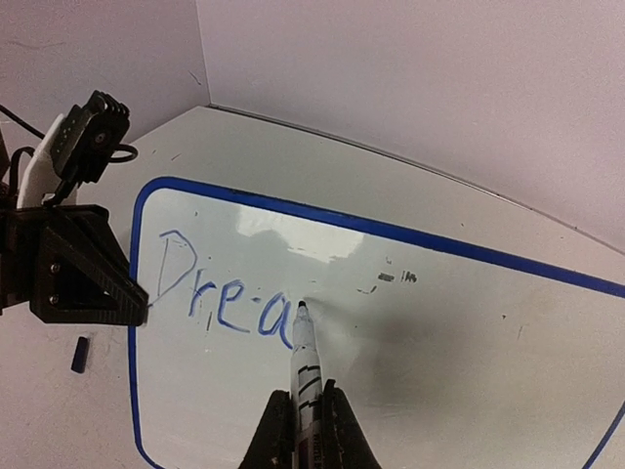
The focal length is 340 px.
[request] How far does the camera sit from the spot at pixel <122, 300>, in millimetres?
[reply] 161 millimetres
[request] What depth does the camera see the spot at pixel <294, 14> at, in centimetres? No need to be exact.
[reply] 52 centimetres
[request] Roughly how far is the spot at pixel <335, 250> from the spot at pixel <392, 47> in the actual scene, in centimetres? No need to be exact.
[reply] 47 centimetres
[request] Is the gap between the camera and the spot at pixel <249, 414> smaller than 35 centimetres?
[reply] yes
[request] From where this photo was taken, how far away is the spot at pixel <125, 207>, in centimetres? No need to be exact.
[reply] 47 centimetres
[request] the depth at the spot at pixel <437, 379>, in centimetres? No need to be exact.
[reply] 14 centimetres
